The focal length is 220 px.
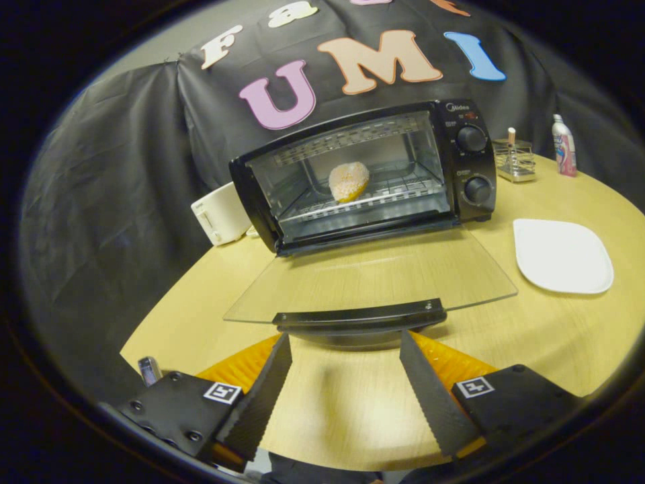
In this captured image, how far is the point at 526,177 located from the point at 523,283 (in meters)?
0.369

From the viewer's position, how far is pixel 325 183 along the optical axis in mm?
511

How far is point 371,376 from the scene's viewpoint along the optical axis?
146 millimetres

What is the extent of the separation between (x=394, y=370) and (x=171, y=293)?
0.550 meters

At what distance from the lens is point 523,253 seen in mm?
180

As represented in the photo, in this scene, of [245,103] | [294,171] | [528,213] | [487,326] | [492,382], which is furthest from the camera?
[245,103]

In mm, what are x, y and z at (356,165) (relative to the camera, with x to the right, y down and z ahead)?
(48, -131, 308)

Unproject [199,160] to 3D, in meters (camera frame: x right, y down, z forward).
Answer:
(-0.618, -0.461, 0.891)

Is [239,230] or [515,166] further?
[239,230]

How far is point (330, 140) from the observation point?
0.298m

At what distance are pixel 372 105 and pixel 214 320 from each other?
810mm

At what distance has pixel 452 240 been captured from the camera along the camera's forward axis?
0.263 m

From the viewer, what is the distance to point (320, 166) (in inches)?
19.24

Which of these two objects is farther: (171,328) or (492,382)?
(171,328)

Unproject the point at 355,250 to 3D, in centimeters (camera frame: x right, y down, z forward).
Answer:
(4.8, 1.4, 32.6)

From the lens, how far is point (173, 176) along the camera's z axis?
0.792 meters

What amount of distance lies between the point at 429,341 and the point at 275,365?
94 mm

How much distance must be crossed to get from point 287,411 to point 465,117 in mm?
399

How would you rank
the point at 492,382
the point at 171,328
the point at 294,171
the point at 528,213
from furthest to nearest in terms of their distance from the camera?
the point at 294,171, the point at 171,328, the point at 528,213, the point at 492,382

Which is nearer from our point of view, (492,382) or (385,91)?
(492,382)

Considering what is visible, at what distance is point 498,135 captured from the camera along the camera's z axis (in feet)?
1.646

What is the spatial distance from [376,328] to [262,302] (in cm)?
18.5

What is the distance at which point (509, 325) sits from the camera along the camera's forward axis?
0.128 meters
